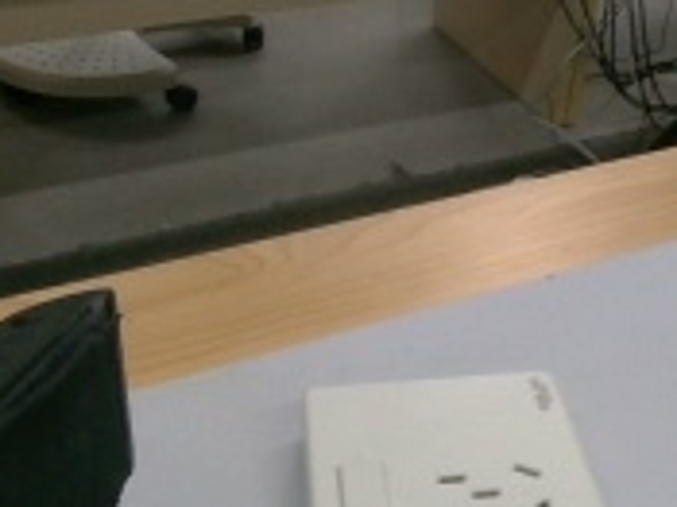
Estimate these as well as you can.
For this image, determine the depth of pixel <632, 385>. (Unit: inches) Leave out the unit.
12.3

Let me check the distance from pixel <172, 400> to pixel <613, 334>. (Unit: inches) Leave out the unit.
6.9

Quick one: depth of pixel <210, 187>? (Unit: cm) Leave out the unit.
157.0

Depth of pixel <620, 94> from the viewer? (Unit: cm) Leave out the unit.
172.5

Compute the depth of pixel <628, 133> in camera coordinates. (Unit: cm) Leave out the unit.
172.9

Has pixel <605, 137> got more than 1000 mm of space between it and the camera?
yes

